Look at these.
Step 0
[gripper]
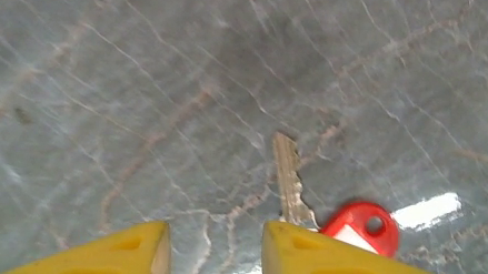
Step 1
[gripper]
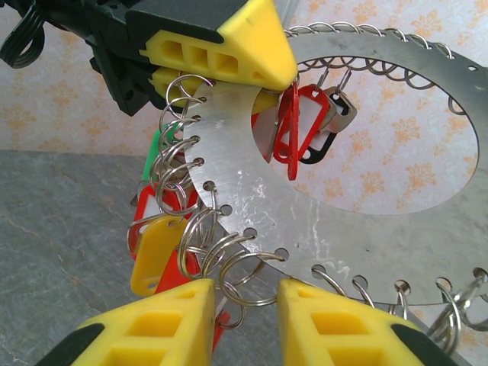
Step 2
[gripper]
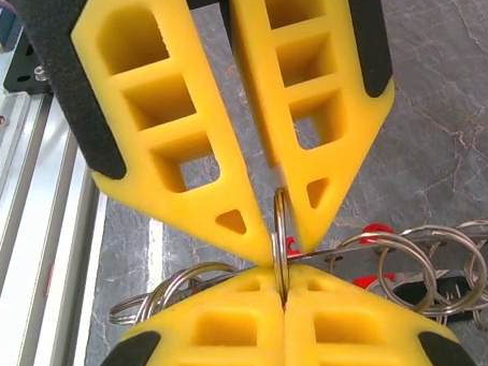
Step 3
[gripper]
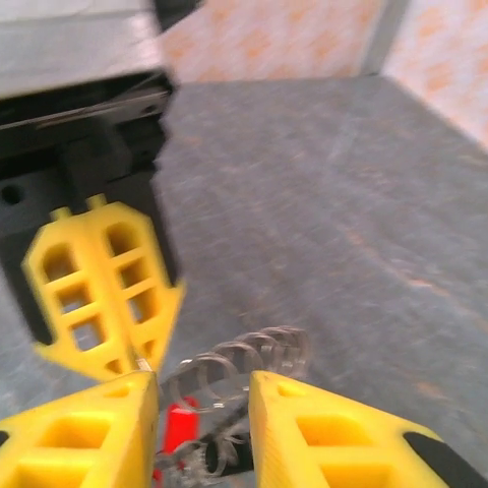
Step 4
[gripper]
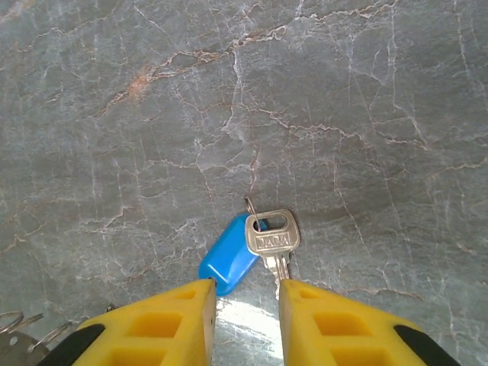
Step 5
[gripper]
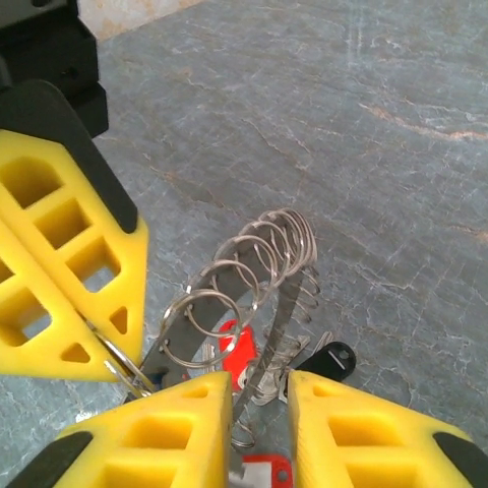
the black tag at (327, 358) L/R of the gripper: right
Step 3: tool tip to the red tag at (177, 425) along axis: 118 mm
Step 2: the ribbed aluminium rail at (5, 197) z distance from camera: 288 mm
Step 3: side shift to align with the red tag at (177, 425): 19 mm left
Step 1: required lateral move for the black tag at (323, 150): right
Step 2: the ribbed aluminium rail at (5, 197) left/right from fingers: 196 mm left
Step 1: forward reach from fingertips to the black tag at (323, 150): 104 mm
